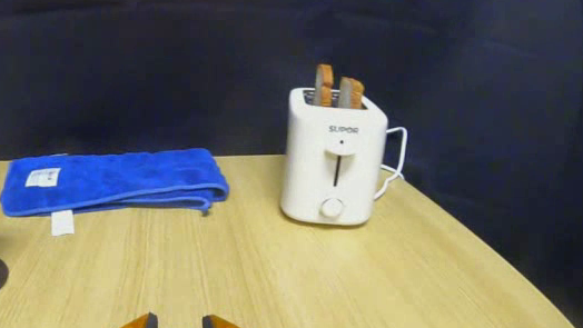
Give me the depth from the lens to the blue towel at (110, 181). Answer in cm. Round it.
50 cm
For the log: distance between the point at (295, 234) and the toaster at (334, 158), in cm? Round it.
13 cm
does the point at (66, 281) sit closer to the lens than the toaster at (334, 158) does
yes
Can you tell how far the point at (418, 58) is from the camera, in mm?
699 mm
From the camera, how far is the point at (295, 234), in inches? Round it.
19 in
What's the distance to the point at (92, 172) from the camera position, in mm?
513 mm
